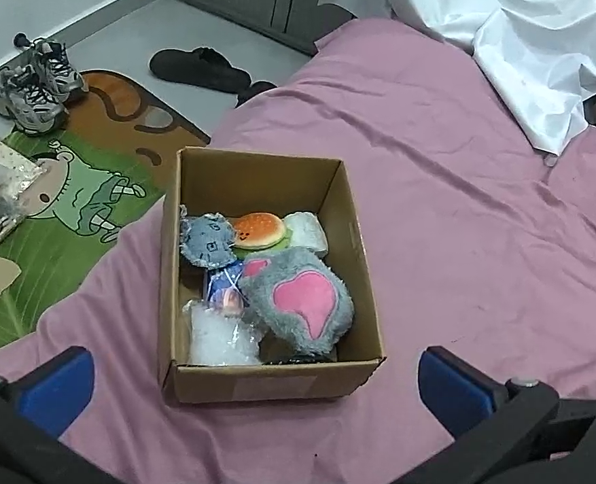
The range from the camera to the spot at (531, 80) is 80.4 cm.
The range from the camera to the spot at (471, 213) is 57.7 cm.
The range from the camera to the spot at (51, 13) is 122.2 cm.
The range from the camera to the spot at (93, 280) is 43.6 cm.
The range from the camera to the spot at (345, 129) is 61.9 cm.
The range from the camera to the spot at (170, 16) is 153.5 cm.
